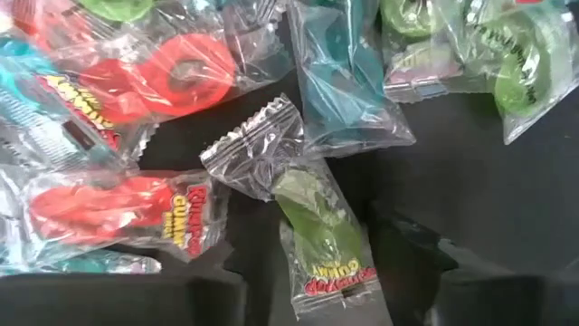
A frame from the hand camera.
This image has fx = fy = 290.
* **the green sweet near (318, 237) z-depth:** 9.3 cm
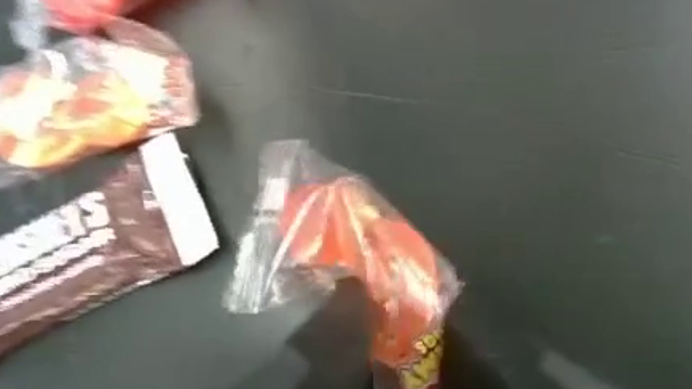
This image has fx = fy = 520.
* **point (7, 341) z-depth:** 11.7 cm
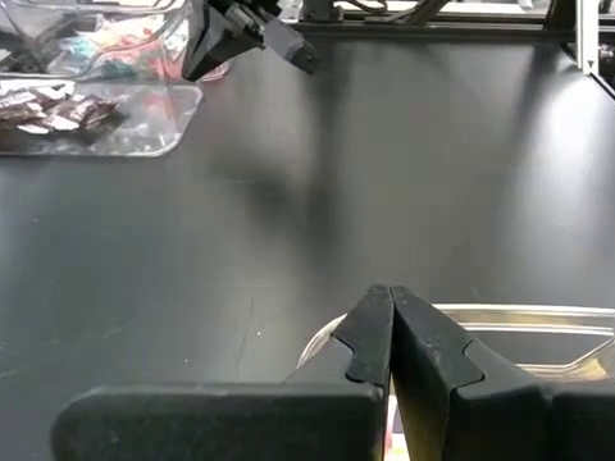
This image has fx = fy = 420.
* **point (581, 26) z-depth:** 50.7 cm
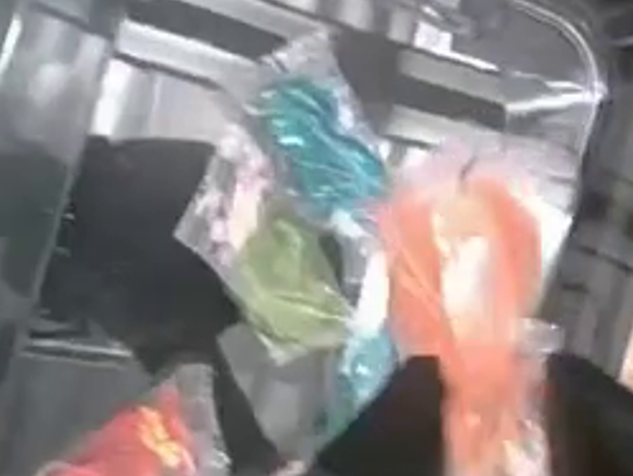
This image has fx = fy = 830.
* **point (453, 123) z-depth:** 24.9 cm
